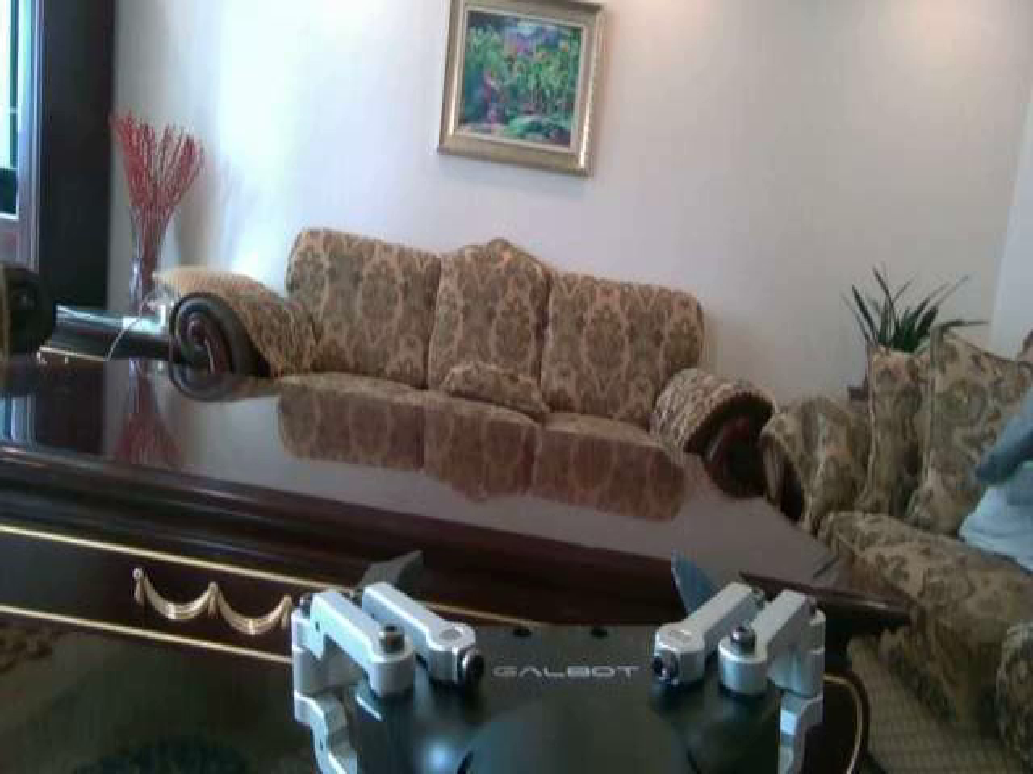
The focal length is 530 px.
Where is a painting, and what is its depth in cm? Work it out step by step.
Pixel: (522, 76)
Opposite edges: (447, 76), (596, 89)
Size in pixels = sqrt((596 - 447)**2 + (89 - 76)**2) = 150 px
Physical size ~ 79.3 cm
Distance = focal length * physical size / size in pixels = 530 * 79.3 / 150 = 280.2 cm
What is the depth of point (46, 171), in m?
2.518
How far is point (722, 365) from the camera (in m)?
2.811
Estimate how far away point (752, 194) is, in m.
2.786
